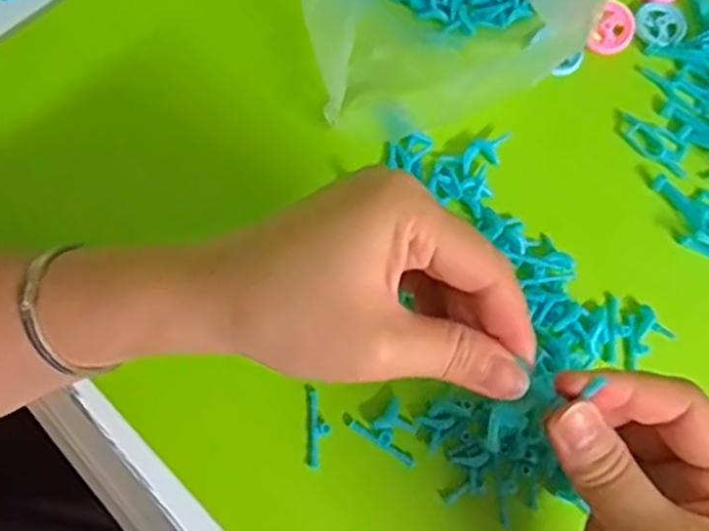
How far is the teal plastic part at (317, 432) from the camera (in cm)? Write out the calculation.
Edge pixels: (316, 388), (315, 469)
Real size ≈ 3.7 cm
Size in the image = sqrt((316 - 315)^2 + (469 - 388)^2) = 81 px
Focal length ≈ 740 px
Distance from the camera = focal length * real size / size in the image = 740 * 3.7 / 81 = 33.8 cm
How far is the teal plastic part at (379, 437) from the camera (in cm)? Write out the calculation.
Edge pixels: (344, 416), (414, 463)
Real size ≈ 3.8 cm
Size in the image = sqrt((414 - 344)^2 + (463 - 416)^2) = 84 px
Distance from the camera = focal length * real size / size in the image = 740 * 3.8 / 84 = 33.5 cm
